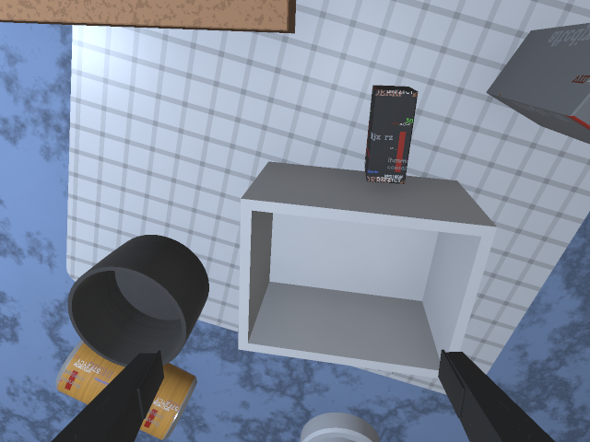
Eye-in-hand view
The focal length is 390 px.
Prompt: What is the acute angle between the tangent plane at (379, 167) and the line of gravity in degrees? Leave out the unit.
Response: 90

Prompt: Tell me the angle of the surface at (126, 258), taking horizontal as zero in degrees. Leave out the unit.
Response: 89

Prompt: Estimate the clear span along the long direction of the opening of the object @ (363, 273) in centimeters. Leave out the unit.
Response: 14

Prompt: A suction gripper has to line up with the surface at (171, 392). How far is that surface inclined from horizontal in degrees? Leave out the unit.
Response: 66

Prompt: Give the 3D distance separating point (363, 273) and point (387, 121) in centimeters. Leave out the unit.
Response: 14

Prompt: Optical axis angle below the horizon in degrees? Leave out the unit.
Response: 66

